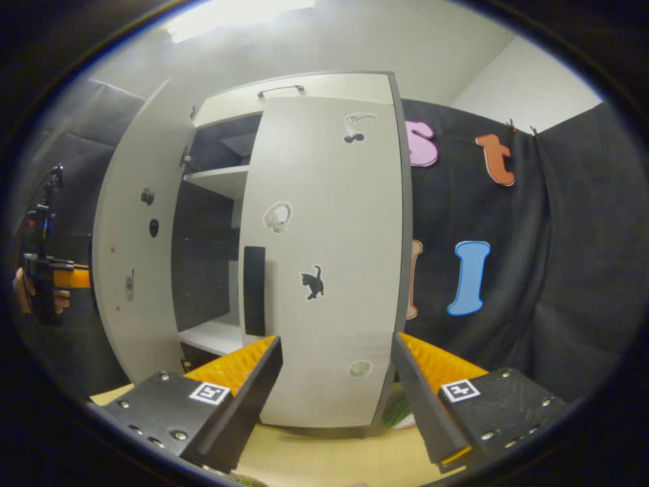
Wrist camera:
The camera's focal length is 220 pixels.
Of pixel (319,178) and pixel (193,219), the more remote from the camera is pixel (193,219).
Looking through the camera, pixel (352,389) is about 316mm away.
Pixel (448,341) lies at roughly 649mm from the camera.
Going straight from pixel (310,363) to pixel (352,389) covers 105mm.
